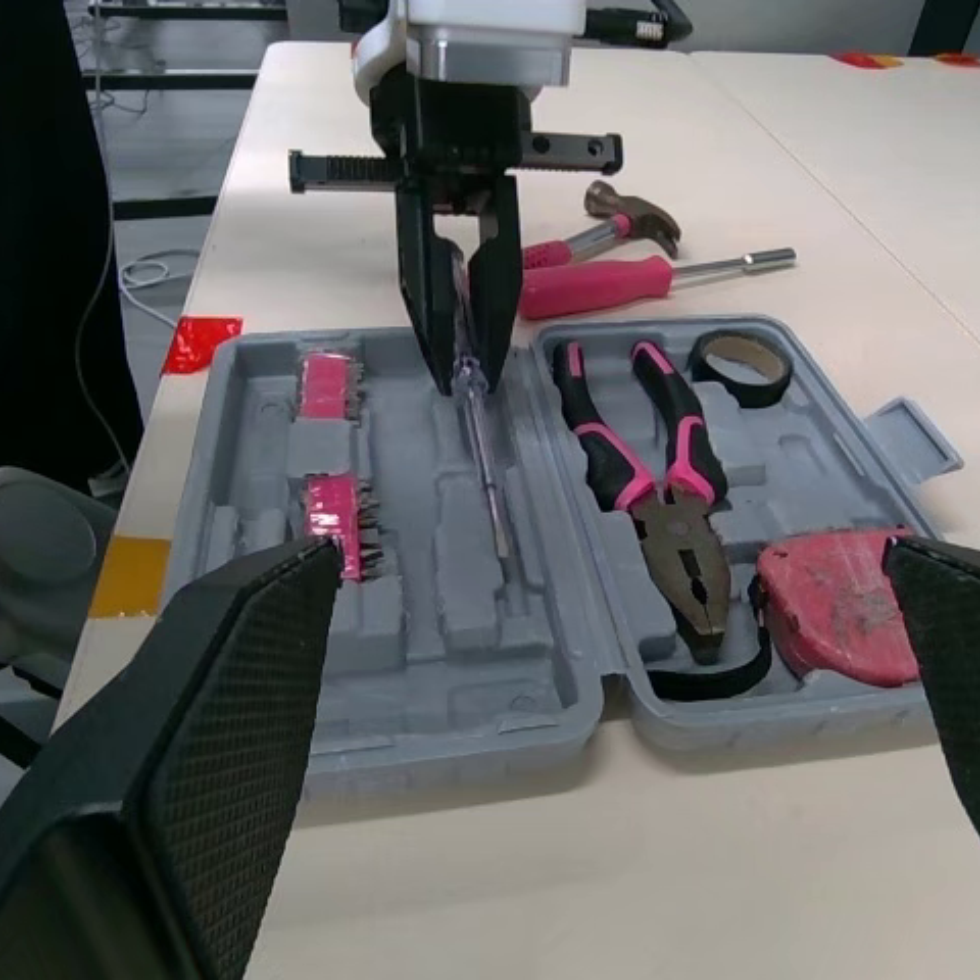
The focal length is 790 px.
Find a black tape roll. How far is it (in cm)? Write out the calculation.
Position in the image: (764, 358)
Edge pixels: (696, 341), (784, 389)
Apparent span = sqrt((784 - 696)**2 + (389 - 341)**2) = 100 px
Actual span ~ 4.4 cm
Distance from the camera = focal length * actual span / apparent span = 790 * 4.4 / 100 = 34.8 cm
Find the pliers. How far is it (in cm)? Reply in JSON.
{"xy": [682, 552], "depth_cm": 25.9}
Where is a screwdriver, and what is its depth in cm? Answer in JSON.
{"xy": [589, 286], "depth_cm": 39.0}
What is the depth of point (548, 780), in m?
0.215
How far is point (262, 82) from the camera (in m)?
0.633
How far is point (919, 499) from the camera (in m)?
0.285
